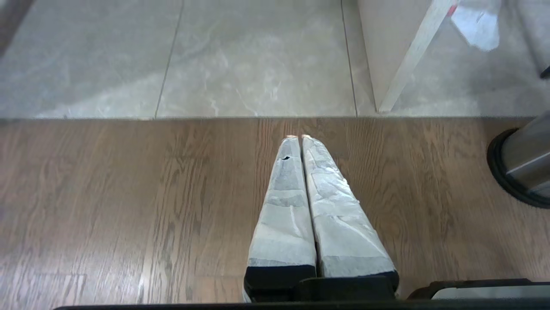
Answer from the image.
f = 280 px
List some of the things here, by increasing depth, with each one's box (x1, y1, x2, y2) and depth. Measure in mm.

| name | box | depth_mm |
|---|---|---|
| metal trash can | [487, 112, 550, 208] | 689 |
| white plastic bag | [451, 0, 501, 52] | 1000 |

